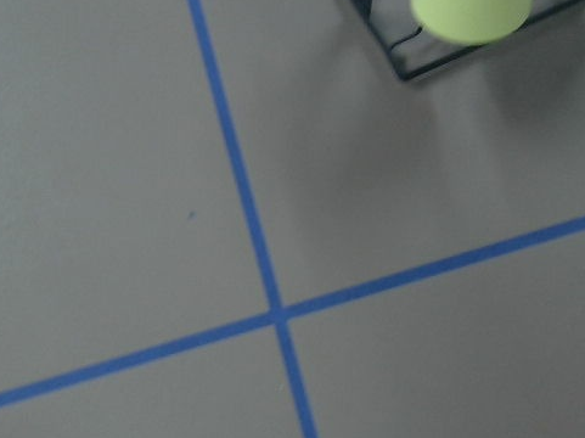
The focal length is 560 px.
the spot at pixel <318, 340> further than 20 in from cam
No

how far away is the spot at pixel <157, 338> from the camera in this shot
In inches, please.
I'd say 16.3 in.

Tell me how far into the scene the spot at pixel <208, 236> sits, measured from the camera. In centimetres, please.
That's 42.9 cm.

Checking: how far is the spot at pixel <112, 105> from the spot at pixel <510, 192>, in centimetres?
They're about 31.7 cm apart.

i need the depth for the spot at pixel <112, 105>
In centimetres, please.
The spot at pixel <112, 105> sits about 45.1 cm away.

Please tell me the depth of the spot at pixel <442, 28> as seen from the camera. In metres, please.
It's about 0.354 m away.

